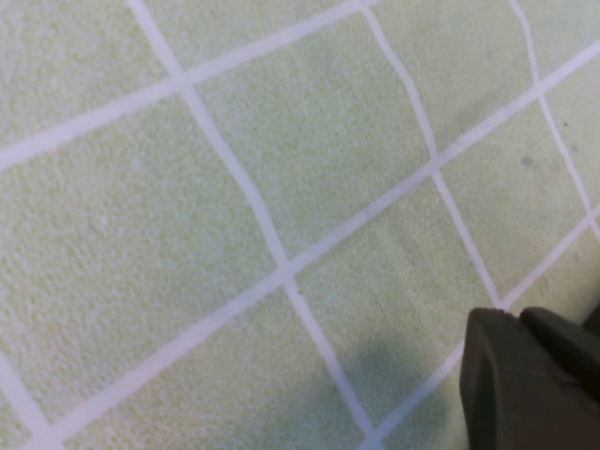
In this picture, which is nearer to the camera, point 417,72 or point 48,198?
point 48,198

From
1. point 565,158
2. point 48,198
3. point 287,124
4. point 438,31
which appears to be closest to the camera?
point 48,198

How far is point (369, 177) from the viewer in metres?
0.119

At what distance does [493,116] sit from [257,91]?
0.067 m

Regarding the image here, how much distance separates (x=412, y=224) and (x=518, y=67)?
0.188 ft

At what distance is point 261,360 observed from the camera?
0.332 ft

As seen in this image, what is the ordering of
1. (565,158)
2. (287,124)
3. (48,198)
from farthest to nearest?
(565,158) > (287,124) > (48,198)

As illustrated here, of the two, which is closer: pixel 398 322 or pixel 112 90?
pixel 112 90

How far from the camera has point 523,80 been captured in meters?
0.149

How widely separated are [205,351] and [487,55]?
0.101 metres

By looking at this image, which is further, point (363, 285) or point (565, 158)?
point (565, 158)

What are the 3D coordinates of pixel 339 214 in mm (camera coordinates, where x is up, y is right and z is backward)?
(4, 9, -114)

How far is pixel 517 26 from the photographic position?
5.87 inches

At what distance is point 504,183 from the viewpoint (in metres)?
0.142

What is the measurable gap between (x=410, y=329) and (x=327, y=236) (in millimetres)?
29

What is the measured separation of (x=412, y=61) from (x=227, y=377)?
0.080m

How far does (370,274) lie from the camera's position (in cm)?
11.7

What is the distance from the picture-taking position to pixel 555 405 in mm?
77

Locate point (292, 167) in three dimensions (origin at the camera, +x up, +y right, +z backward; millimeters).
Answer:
(12, -1, -108)

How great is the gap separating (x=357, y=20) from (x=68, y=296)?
80 mm

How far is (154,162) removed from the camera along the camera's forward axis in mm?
94

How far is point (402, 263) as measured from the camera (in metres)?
0.122

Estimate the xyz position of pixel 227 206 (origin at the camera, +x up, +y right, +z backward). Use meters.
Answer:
(0.005, -0.012, -0.100)
